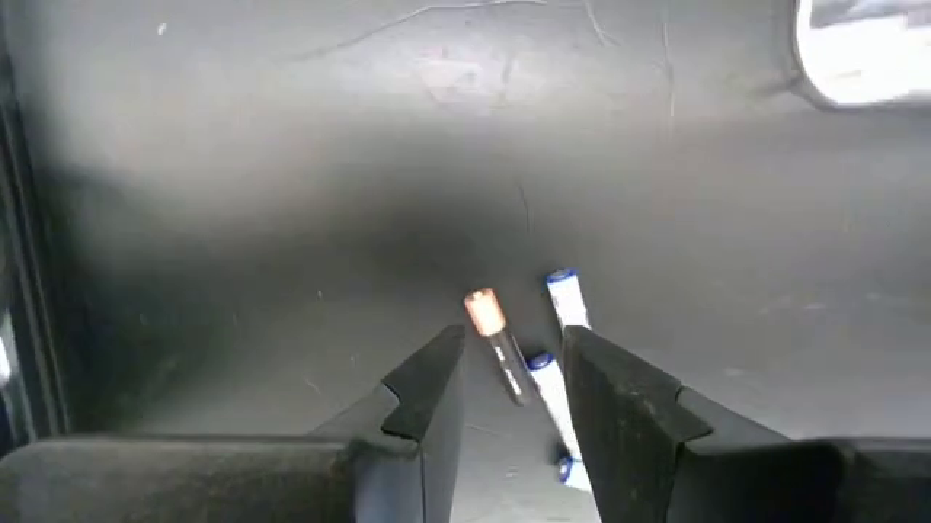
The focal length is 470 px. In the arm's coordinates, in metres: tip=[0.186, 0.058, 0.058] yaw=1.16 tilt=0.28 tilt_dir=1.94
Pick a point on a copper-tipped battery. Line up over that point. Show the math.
Copper-tipped battery: pixel (483, 307)
Spot straight below the gripper: (470, 301)
Gap right in the picture ≈ 0.004 m
Gap up in the picture ≈ -0.002 m
Picture right, in the arm's axes = (cos(yaw), sin(yaw)) = (cos(1.16), sin(1.16)) = (0.399, 0.917)
Picture up, in the arm's axes = (-sin(yaw), cos(yaw)) = (-0.917, 0.399)
Move = gap right × picture right + gap up × picture up = 0.004 × (0.399, 0.917) + (-0.002) × (-0.917, 0.399) = (0.003, 0.003) m
New position = tip + move = (0.186, 0.058) + (0.003, 0.003) = (0.189, 0.061) m
Distance to move = √(0.003² + 0.003²) = 0.004 m
Lined up to begin with (within 0.02 m)? 0.004 < 0.02, so yes
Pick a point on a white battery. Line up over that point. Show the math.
White battery: pixel (541, 365)
Spot straight below the gripper: (470, 301)
Gap right in the picture ≈ 0.026 m
Gap up in the picture ≈ -0.026 m
Picture right, in the arm's axes = (cos(yaw), sin(yaw)) = (cos(1.16), sin(1.16)) = (0.399, 0.917)
Picture up, in the arm's axes = (-sin(yaw), cos(yaw)) = (-0.917, 0.399)
Move = gap right × picture right + gap up × picture up = 0.026 × (0.399, 0.917) + (-0.026) × (-0.917, 0.399) = (0.034, 0.013) m
New position = tip + move = (0.186, 0.058) + (0.034, 0.013) = (0.220, 0.071) m
Distance to move = √(0.034² + 0.013²) = 0.036 m
Lined up to begin with (within 0.02 m)? 0.036 ≥ 0.02, so no
